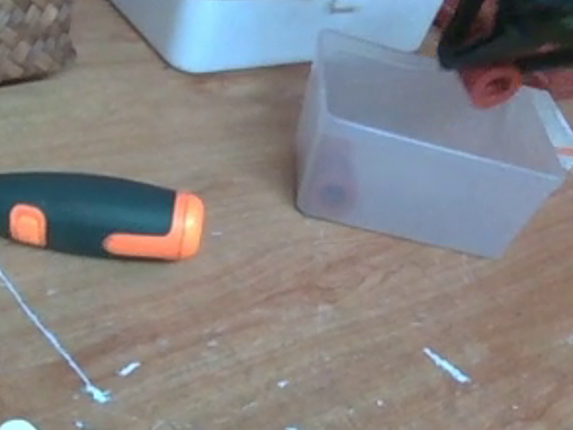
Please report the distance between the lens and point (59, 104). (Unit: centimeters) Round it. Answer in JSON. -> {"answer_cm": 46}
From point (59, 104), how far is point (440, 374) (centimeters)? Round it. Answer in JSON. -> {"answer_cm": 27}
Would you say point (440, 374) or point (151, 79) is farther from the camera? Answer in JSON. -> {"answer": "point (151, 79)"}
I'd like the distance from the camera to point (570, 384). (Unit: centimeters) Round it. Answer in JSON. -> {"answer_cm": 40}
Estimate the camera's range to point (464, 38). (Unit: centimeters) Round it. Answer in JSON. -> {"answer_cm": 40}
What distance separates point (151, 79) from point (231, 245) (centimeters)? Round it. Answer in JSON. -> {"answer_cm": 16}
